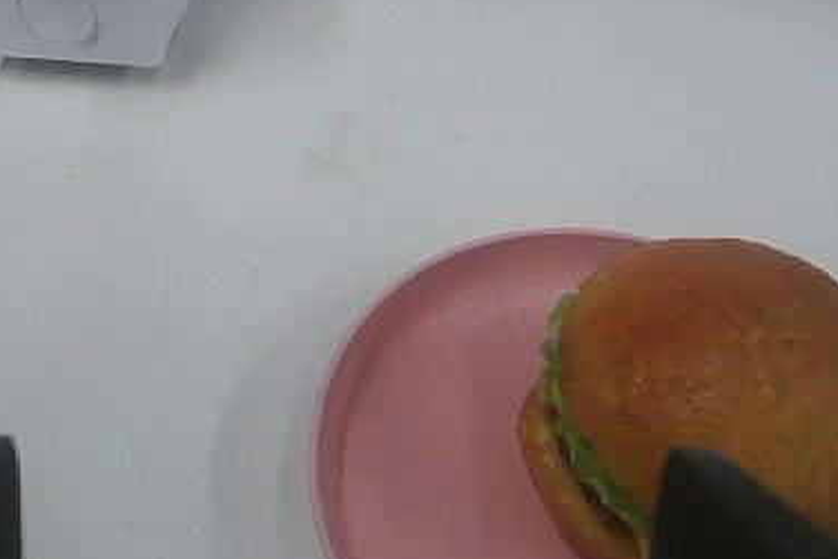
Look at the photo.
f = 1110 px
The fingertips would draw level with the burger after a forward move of 16.5cm.
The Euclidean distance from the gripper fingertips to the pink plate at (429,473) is 27.0cm.
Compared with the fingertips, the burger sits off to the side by 10.2cm to the right.
